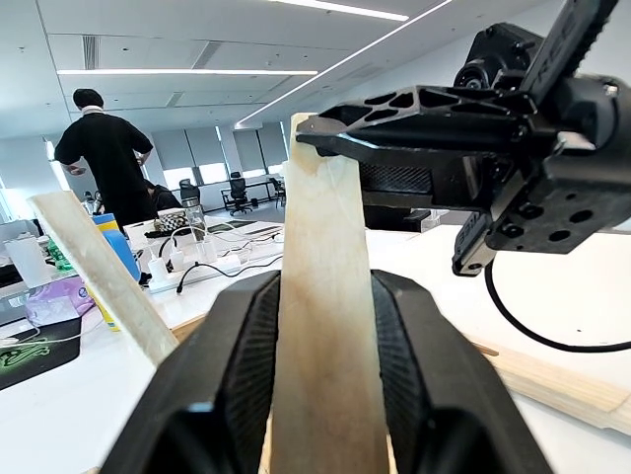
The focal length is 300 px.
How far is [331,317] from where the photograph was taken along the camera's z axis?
86mm

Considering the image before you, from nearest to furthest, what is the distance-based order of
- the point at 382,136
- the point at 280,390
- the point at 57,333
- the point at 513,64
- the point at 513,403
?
the point at 513,403
the point at 280,390
the point at 382,136
the point at 513,64
the point at 57,333

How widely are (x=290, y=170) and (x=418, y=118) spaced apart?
0.150 feet

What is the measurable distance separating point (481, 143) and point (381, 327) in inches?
2.82

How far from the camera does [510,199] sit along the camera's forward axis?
109 millimetres

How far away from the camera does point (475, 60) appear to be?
5.68 inches

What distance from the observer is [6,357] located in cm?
52.7

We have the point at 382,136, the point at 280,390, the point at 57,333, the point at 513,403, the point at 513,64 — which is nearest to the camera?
the point at 513,403

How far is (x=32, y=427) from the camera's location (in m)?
0.336

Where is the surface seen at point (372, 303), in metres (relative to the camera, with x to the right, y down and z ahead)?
(0.015, 0.013, 0.087)

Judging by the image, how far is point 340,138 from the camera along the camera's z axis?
0.101 m

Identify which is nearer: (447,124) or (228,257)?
(447,124)

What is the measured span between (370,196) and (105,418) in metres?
0.385

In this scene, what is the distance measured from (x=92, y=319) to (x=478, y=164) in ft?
2.551

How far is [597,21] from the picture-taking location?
8.3cm

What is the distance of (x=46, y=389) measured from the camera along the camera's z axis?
408mm

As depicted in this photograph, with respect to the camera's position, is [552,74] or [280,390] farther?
[552,74]

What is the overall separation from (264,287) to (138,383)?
0.404m

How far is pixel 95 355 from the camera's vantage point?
478 millimetres

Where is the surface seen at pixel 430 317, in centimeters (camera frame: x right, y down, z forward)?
(2.4, 1.3, 6.6)

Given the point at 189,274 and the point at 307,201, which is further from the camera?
the point at 189,274

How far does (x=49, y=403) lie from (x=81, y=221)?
37.7 cm

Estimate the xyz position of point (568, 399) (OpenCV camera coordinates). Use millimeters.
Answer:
(192, 110, 233)
